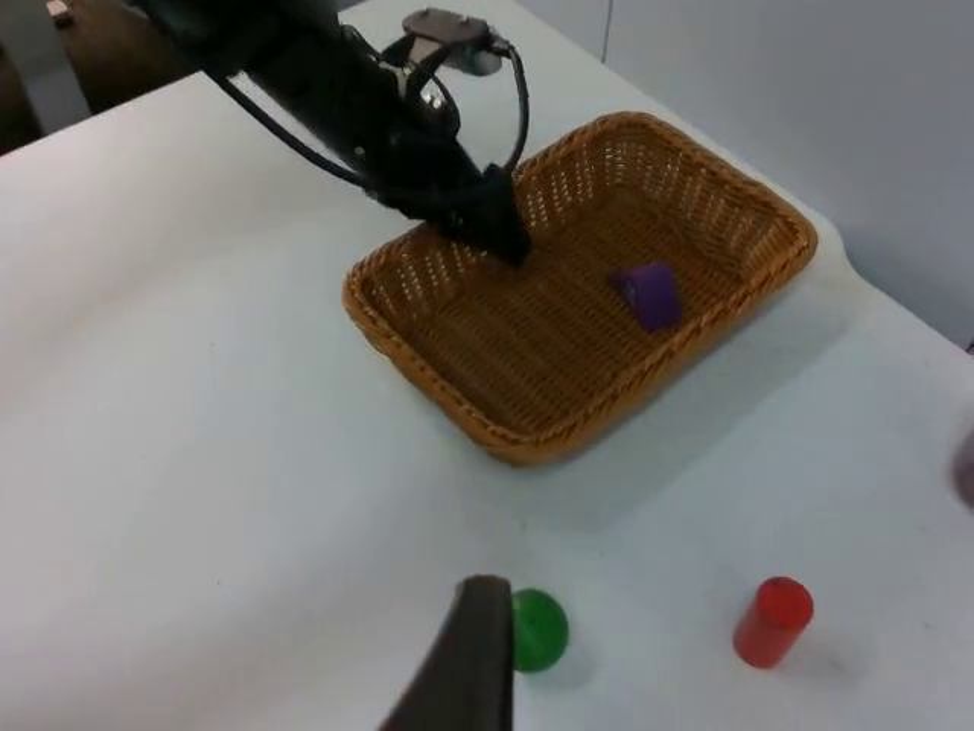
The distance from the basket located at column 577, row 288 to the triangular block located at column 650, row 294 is 6.0 cm.
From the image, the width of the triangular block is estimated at 3.9 cm.
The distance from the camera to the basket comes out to 69.8 cm.
